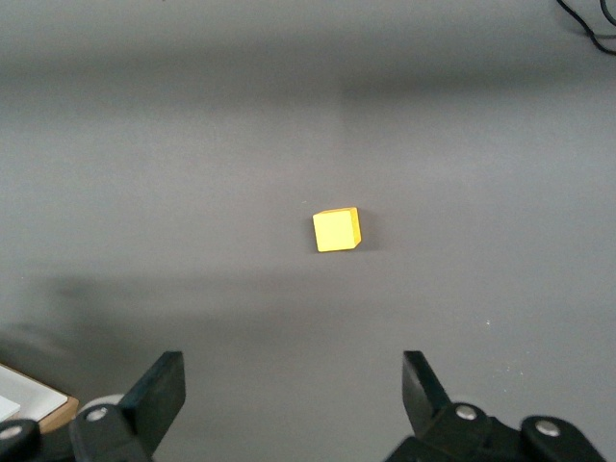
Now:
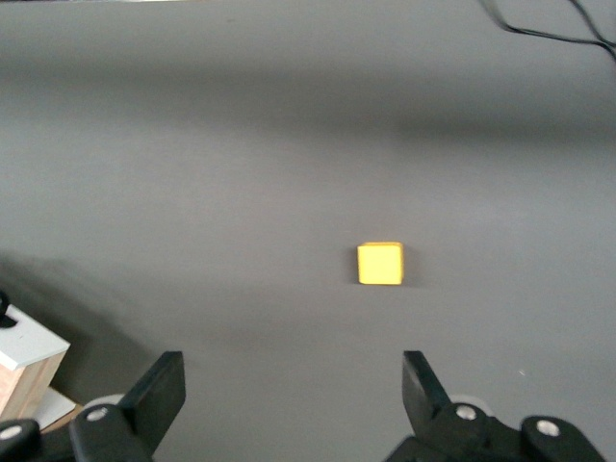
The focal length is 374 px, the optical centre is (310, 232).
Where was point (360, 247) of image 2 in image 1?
[315, 216]
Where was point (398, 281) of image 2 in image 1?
[356, 245]
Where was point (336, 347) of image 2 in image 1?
[305, 318]
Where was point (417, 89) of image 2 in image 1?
[356, 49]
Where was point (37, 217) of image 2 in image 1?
[4, 220]
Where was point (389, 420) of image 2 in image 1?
[364, 382]
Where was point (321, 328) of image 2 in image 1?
[289, 300]
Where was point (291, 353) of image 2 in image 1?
[262, 328]
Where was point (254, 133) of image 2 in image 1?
[201, 113]
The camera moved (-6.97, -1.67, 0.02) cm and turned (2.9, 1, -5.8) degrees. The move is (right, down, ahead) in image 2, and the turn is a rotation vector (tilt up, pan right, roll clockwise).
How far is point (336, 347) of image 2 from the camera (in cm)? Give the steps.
Same point in image 1: (305, 318)
Lens distortion: small
With the camera's turn undone = (305, 318) rotated by (-2.9, -1, 5.8) degrees = (289, 337)
Disparity in x = 289 - 336 = -47 px
Pixels from centre = 289 - 310 = -21 px
Depth = (focal length * move right - pixels from centre * move ahead) / disparity = (374 * (-6.97) - (-21) * 0.02) / (-47) = (-2606.78 - (-0.42)) / (-47) = -2606.36 / (-47) = 55.5 cm
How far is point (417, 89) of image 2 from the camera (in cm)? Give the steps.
Same point in image 1: (356, 49)
Lens distortion: small
With the camera's turn undone = (356, 49) rotated by (-2.9, -1, 5.8) degrees = (365, 77)
Disparity in x = 365 - 417 = -52 px
Pixels from centre = 365 - 310 = 55 px
Depth = (focal length * move right - pixels from centre * move ahead) / disparity = (374 * (-6.97) - 55 * 0.02) / (-52) = (-2606.78 - 1.1) / (-52) = -2607.88 / (-52) = 50.2 cm
